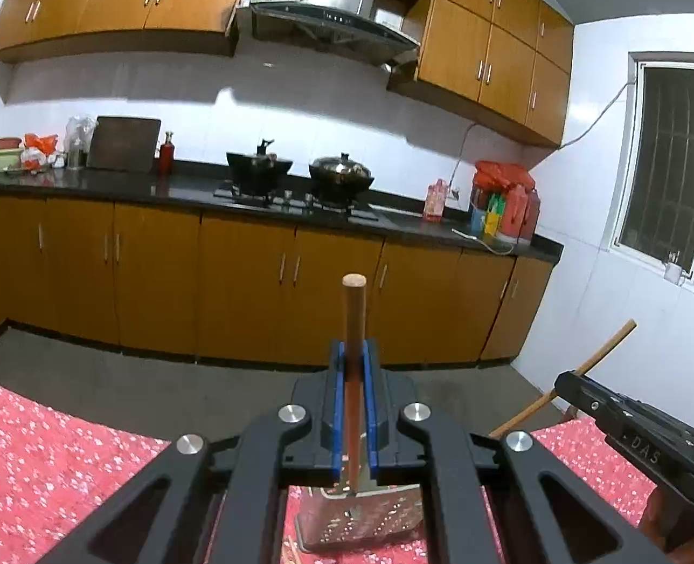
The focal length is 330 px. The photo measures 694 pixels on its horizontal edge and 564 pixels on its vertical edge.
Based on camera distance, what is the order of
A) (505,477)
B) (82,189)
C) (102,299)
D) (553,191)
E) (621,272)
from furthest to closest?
(553,191), (621,272), (102,299), (82,189), (505,477)

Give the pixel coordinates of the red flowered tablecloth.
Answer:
(32,466)

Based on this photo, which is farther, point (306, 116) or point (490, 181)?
point (490, 181)

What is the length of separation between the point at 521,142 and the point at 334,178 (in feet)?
4.832

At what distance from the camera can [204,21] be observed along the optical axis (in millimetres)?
998

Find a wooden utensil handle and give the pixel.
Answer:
(353, 315)

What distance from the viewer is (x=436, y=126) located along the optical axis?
71.87 inches

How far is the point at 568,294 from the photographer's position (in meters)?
1.645

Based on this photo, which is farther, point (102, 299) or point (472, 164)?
point (472, 164)

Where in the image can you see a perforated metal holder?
(371, 520)

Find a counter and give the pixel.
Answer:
(182, 186)

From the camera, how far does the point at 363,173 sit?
4.820ft

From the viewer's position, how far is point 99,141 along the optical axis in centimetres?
128.9

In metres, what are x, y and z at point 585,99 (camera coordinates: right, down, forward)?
(1.503, -1.132, 1.441)

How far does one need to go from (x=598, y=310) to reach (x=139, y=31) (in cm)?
270.7

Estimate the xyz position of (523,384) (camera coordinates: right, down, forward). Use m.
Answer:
(1.101, 0.656, 1.799)

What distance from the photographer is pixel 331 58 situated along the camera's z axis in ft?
5.011

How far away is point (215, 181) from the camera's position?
152.6 centimetres

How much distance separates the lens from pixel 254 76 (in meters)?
1.467

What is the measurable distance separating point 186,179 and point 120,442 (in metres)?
1.435

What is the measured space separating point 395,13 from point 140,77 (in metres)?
1.519
